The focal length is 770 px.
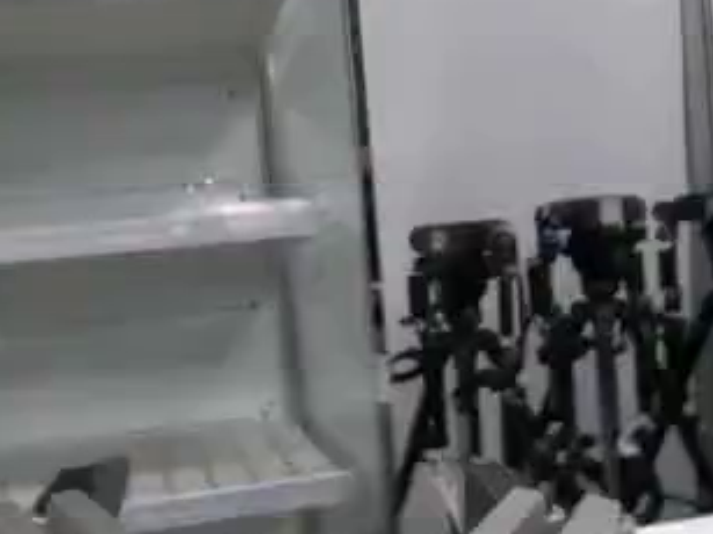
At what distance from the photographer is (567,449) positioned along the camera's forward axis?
4.131ft

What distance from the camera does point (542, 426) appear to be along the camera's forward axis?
127.9 cm

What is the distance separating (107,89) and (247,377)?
56.3 cm

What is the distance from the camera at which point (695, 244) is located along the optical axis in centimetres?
156.9

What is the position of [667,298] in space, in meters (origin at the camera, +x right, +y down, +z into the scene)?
(0.589, 0.062, 1.578)

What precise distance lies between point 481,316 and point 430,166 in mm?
533

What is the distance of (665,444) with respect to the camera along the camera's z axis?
1.56 metres

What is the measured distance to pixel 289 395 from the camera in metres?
1.35

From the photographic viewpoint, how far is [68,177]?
4.197ft

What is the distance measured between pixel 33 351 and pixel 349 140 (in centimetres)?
68.1

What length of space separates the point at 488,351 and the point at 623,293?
12.54 inches

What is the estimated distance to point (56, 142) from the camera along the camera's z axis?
4.173 ft

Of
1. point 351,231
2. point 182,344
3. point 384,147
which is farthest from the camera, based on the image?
point 384,147

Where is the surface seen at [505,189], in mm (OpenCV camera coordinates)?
(316, -169, 1753)

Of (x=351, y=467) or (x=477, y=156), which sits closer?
(x=351, y=467)

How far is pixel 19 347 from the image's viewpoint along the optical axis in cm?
122.8

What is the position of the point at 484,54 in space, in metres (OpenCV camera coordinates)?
(0.268, -0.460, 1.735)

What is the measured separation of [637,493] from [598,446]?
0.12 meters

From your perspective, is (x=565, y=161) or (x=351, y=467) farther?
(x=565, y=161)

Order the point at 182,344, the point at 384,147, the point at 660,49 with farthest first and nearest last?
1. the point at 660,49
2. the point at 384,147
3. the point at 182,344

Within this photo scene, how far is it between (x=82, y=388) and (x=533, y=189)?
1.07 meters

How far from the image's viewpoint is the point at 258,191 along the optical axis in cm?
138.7
